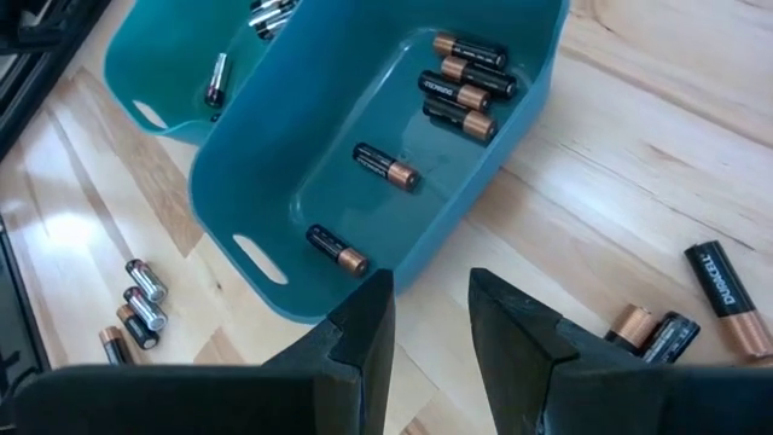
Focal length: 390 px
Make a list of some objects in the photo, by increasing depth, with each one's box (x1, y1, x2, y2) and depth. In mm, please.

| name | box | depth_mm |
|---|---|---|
| black and copper battery | [685, 242, 773, 358] | 166 |
| black and copper battery | [641, 312, 701, 364] | 170 |
| black and copper battery | [604, 304, 657, 355] | 178 |
| black and copper battery | [441, 57, 517, 99] | 231 |
| black and copper battery | [423, 97, 496, 143] | 231 |
| black and copper battery | [434, 33, 507, 70] | 238 |
| black and copper battery | [353, 143, 420, 192] | 243 |
| black and copper battery | [306, 225, 370, 277] | 245 |
| black and copper battery | [418, 70, 490, 112] | 250 |
| blue plastic bin | [190, 0, 568, 323] | 265 |
| black and copper battery | [123, 286, 168, 332] | 319 |
| black and copper battery | [116, 304, 159, 350] | 320 |
| silver battery | [126, 259, 168, 303] | 330 |
| black and copper battery | [99, 326, 134, 365] | 335 |
| teal plastic bin | [104, 0, 267, 145] | 340 |
| black and copper battery | [204, 53, 229, 109] | 350 |

